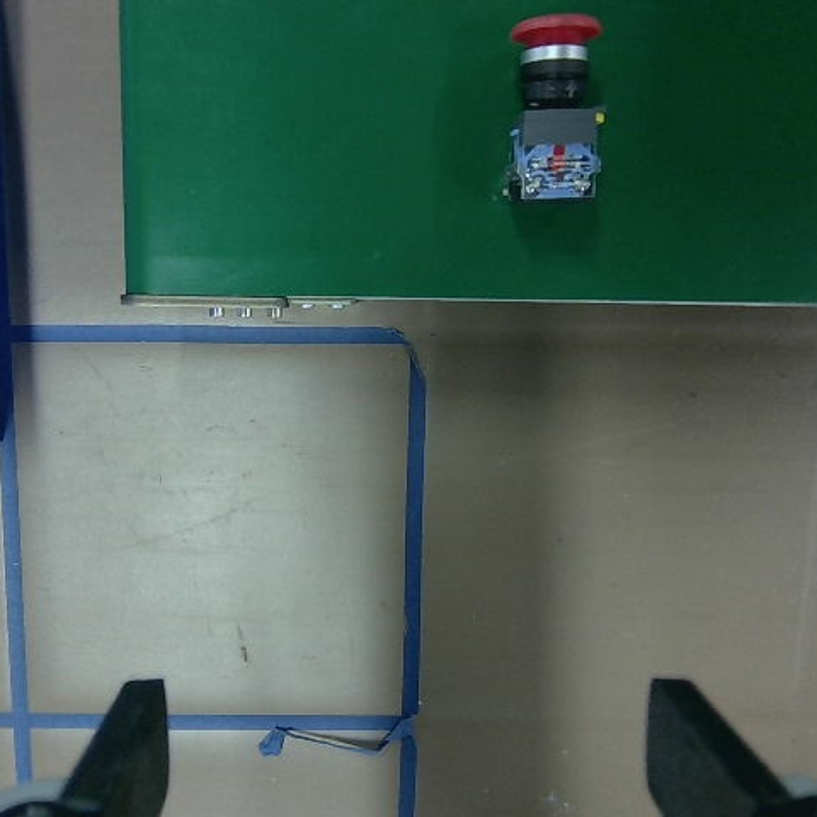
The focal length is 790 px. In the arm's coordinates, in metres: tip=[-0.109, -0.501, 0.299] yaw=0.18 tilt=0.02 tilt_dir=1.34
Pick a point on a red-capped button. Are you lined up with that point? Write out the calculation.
Red-capped button: pixel (550, 29)
Where the gripper would land: (373, 462)
Error right in the image ≈ 0.077 m
Error up in the image ≈ 0.204 m
Image right, in the arm's axes = (cos(yaw), sin(yaw)) = (cos(0.18), sin(0.18)) = (0.984, 0.179)
Image up, in the arm's axes = (-sin(yaw), cos(yaw)) = (-0.179, 0.984)
Move = error right × image right + error up × image up = 0.077 × (0.984, 0.179) + 0.204 × (-0.179, 0.984) = (0.039, 0.215) m
Goal = tip + move = (-0.109, -0.501) + (0.039, 0.215) = (-0.070, -0.286) m
Distance to move = √(0.039² + 0.215²) = 0.219 m
Lined up (within 0.02 m)? 0.219 ≥ 0.02, so no
